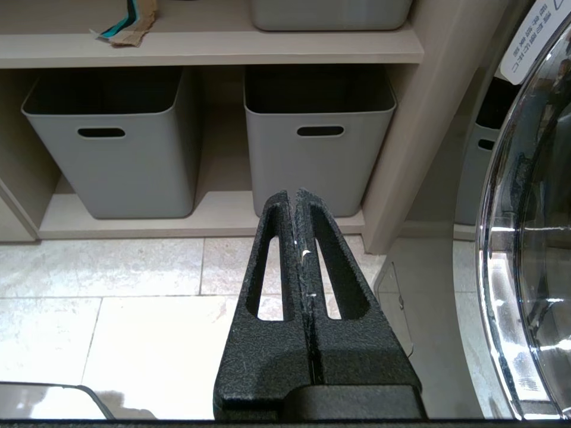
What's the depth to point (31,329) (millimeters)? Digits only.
716
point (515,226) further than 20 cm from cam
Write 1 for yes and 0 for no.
1
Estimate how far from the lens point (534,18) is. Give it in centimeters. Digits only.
33.1
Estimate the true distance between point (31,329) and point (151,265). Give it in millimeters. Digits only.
257
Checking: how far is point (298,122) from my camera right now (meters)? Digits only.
0.640
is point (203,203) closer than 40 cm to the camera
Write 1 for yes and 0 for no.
0
